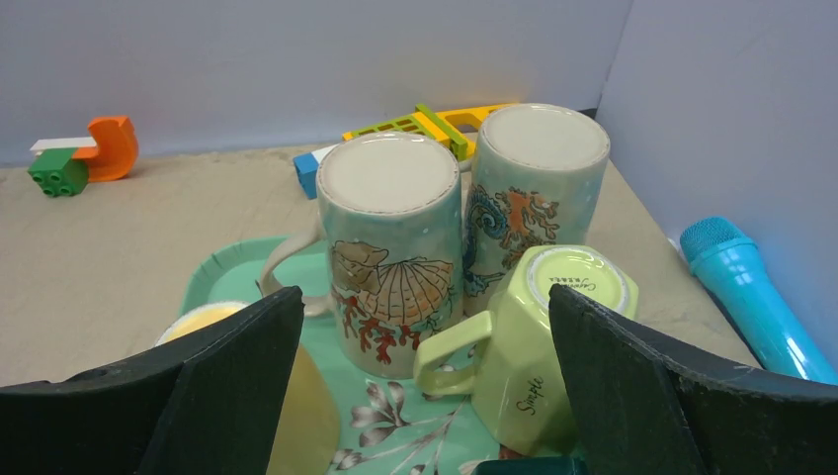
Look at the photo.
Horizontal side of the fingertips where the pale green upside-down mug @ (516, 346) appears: right
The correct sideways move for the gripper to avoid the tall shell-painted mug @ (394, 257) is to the right.
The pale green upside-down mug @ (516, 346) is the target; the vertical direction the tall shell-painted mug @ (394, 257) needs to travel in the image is down.
